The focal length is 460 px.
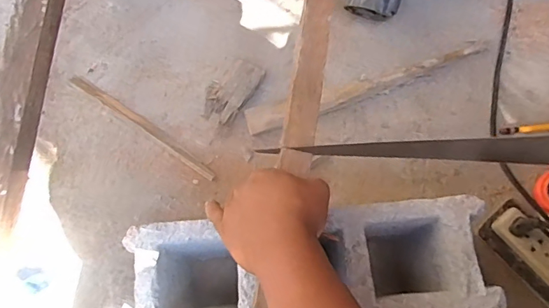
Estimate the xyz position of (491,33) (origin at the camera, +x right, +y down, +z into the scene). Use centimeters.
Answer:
(36.5, -20.3, 77.7)

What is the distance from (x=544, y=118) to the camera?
72.6cm

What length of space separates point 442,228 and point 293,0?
48.3 cm

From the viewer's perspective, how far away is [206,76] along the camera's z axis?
764 millimetres

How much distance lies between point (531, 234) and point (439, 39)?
34.1cm

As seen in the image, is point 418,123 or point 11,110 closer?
point 11,110

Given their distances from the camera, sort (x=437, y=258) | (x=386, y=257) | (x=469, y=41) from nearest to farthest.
(x=437, y=258)
(x=386, y=257)
(x=469, y=41)

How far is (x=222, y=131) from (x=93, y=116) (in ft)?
0.691

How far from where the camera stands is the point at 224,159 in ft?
2.357

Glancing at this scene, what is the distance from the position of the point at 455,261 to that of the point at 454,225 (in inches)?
1.48

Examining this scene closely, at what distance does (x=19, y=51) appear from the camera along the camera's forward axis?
0.587 meters

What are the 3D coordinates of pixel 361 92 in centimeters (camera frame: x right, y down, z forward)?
(13.7, -9.7, 72.8)

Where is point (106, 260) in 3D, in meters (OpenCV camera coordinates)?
(-0.244, 0.155, 0.673)

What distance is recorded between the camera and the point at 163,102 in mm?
749

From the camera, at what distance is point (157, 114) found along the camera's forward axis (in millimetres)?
741

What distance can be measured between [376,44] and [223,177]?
337mm

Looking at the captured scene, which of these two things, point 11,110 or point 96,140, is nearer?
point 11,110

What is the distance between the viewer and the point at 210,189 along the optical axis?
0.703 meters

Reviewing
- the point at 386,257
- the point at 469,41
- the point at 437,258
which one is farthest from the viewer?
the point at 469,41

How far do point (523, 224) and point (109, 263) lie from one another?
586mm

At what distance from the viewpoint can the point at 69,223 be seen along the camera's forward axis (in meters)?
0.691

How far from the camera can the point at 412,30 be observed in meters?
0.781
